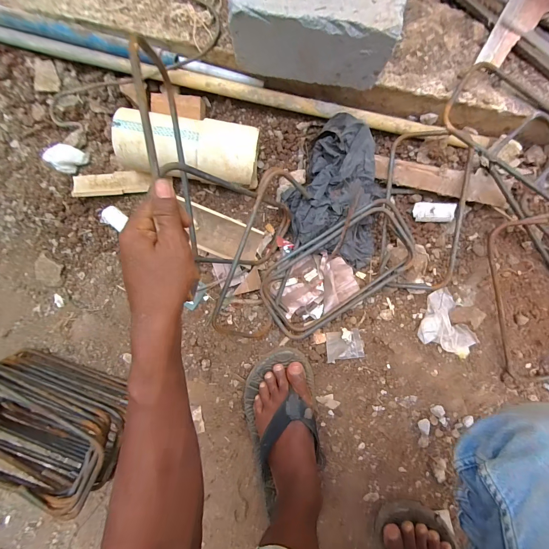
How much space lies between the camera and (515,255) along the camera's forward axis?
1.508 feet

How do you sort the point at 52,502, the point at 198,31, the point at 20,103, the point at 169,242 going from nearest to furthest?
1. the point at 169,242
2. the point at 52,502
3. the point at 198,31
4. the point at 20,103

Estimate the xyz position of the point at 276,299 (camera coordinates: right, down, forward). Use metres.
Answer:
(0.003, 0.042, 0.467)

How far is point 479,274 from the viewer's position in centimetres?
46.5

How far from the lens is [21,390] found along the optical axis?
392mm

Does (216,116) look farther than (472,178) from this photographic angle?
Yes

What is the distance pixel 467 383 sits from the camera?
45.9cm

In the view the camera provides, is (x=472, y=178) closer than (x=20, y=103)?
Yes

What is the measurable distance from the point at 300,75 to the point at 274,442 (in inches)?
21.58

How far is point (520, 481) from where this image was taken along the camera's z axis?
0.250 m

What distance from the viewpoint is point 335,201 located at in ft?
1.478

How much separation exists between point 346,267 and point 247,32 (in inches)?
13.87

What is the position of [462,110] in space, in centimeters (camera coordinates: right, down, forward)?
(28.6, -25.0, 43.6)

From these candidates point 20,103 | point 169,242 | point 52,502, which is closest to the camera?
point 169,242

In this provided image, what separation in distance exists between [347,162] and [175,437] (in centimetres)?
42.2

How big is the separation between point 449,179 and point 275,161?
286mm

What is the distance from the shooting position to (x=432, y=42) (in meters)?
0.427

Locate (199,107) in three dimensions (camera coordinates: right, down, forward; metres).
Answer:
(-0.126, -0.280, 0.479)

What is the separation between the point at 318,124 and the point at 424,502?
66.3 cm

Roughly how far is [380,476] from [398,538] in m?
0.081

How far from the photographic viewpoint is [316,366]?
490 mm

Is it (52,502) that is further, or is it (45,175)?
(45,175)

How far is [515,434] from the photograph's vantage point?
0.881 feet
